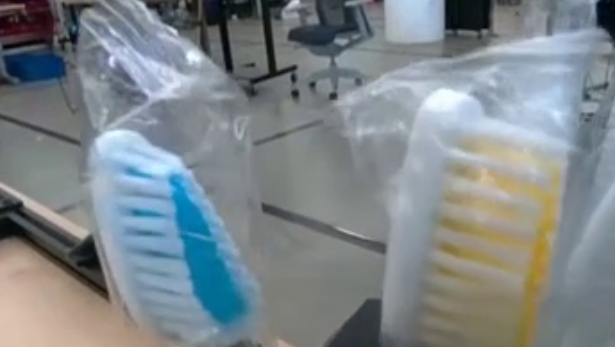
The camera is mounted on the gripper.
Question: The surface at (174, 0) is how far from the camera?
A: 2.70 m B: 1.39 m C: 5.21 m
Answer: C

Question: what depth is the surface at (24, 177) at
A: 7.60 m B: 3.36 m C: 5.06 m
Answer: B

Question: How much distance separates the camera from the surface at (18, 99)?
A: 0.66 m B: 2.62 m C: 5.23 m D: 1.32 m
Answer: C

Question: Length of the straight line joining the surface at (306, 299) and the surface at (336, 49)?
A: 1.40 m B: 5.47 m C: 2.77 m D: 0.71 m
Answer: C

